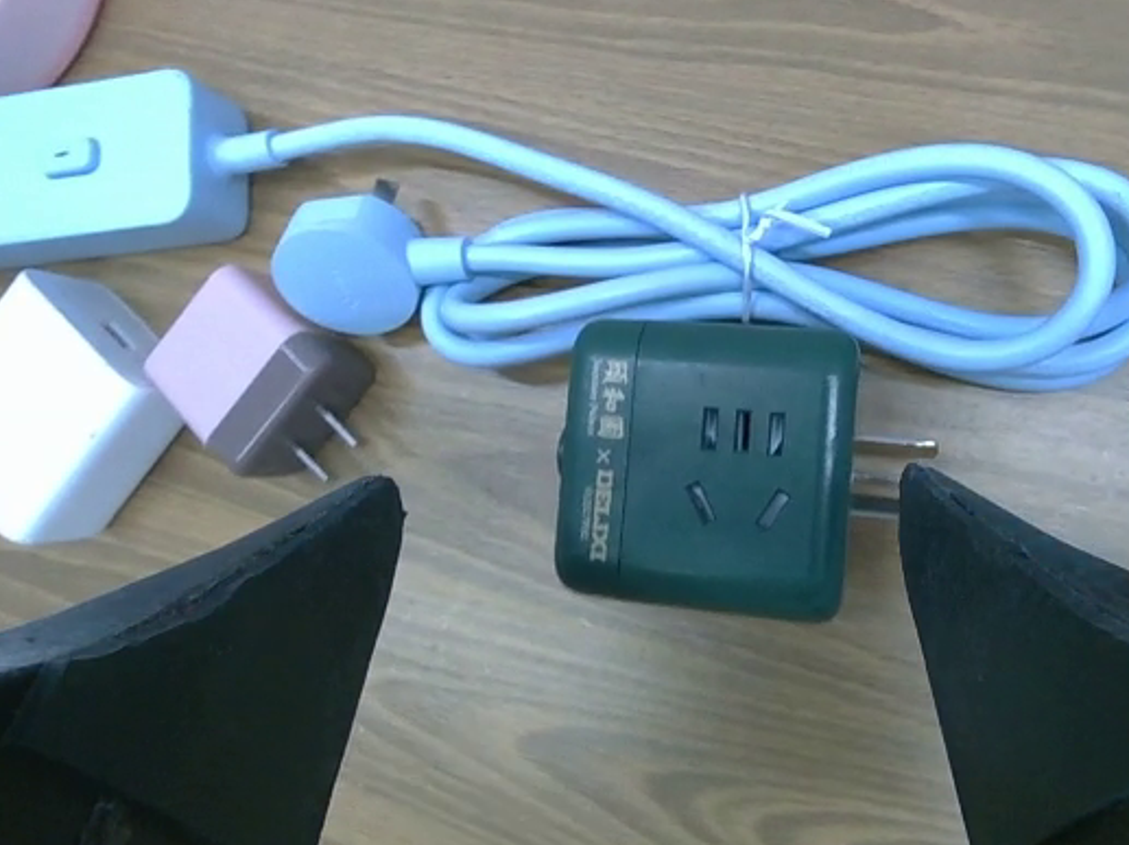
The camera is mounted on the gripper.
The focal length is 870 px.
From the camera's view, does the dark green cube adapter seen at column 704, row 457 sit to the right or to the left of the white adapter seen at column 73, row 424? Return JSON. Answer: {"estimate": "right"}
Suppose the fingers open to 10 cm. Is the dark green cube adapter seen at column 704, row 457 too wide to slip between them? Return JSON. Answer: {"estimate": false}
